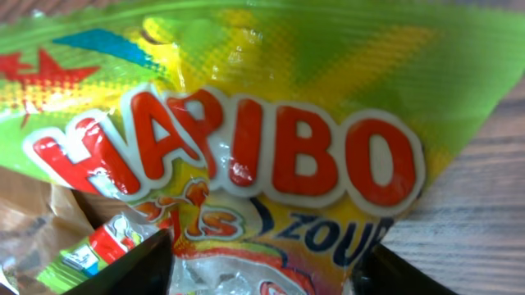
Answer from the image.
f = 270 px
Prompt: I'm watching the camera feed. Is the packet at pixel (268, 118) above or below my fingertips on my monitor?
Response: above

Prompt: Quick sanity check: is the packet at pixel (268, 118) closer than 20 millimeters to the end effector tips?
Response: no

